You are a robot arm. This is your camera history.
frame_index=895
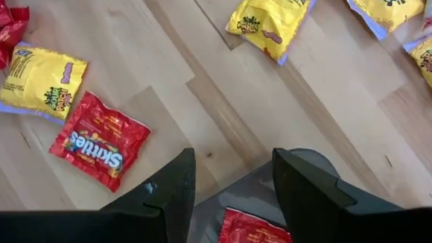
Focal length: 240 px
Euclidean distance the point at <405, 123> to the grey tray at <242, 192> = 174mm.
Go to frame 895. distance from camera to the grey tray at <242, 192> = 237mm.
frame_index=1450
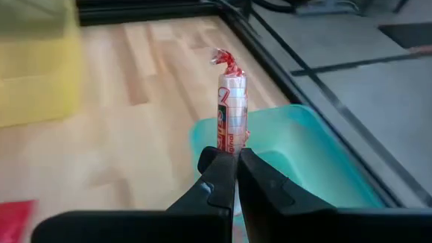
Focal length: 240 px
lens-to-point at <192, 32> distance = 433mm.
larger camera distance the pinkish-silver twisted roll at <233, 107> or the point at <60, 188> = The point at <60, 188>.
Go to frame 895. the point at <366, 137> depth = 236mm.
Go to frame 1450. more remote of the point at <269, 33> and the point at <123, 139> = The point at <269, 33>.
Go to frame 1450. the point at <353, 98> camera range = 1802mm.
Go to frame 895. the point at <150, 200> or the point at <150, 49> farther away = The point at <150, 49>.
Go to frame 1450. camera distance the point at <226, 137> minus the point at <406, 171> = -1318mm.
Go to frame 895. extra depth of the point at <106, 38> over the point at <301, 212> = 173mm.
